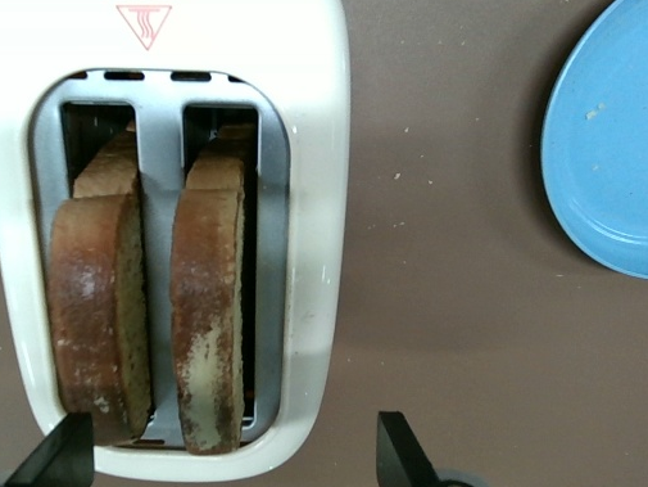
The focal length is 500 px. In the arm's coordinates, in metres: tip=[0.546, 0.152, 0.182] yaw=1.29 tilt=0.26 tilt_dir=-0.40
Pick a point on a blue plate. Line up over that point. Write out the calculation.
Blue plate: at (610, 120)
Going straight down, the gripper lands at: (236, 423)
Offset right in the picture ≈ 0.222 m
Offset up in the picture ≈ 0.072 m
Picture right, in the arm's axes = (cos(yaw), sin(yaw)) = (cos(1.29), sin(1.29)) = (0.277, 0.961)
Picture up, in the arm's axes = (-sin(yaw), cos(yaw)) = (-0.961, 0.277)
Move = offset right × picture right + offset up × picture up = 0.222 × (0.277, 0.961) + 0.072 × (-0.961, 0.277) = (-0.008, 0.233) m
New position = tip + move = (0.546, 0.152) + (-0.008, 0.233) = (0.538, 0.385) m
Length of the move = √((-0.008)² + 0.233²) = 0.233 m
Lined up to begin with (within 0.02 m)? 0.233 ≥ 0.02, so no
